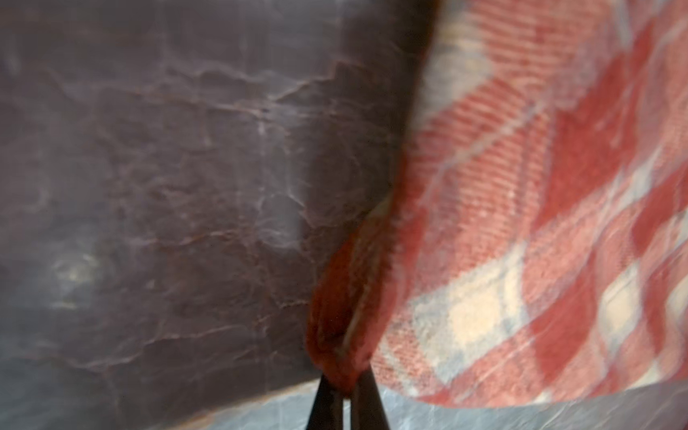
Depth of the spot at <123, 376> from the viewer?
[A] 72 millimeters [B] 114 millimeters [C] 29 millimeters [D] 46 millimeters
[A]

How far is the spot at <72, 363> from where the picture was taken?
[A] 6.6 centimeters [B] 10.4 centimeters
[A]

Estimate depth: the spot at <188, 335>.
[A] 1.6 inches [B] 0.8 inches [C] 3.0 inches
[C]

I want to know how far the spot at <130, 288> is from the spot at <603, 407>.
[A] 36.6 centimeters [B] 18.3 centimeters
[A]

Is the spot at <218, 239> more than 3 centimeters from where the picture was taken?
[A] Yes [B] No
[A]

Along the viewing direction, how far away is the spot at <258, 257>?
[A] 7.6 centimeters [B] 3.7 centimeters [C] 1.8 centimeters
[A]

